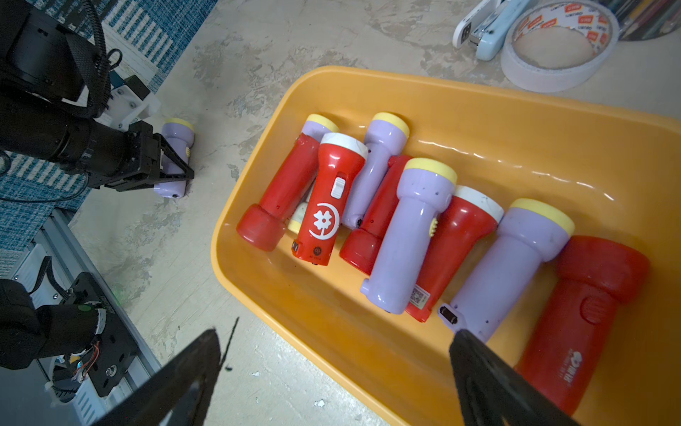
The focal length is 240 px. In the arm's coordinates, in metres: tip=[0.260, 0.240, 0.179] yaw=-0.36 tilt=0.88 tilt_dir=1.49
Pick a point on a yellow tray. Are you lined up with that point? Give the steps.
Yellow tray: pixel (479, 99)
Where the gripper would land, going straight down: (389, 325)
Offset right in the image ≈ 0.100 m
Offset up in the image ≈ 0.175 m
Image right, in the arm's axes = (cos(yaw), sin(yaw)) = (cos(-0.36), sin(-0.36)) = (0.936, -0.352)
Image up, in the arm's axes = (-sin(yaw), cos(yaw)) = (0.352, 0.936)
Move = offset right · image right + offset up · image up = 0.100 · (0.936, -0.352) + 0.175 · (0.352, 0.936) = (0.155, 0.129) m
Target = tip + move = (0.260, 0.240) + (0.155, 0.129) = (0.415, 0.369) m
Distance to move = √(0.155² + 0.129²) = 0.202 m
Lined up (within 0.02 m)? 0.202 ≥ 0.02, so no
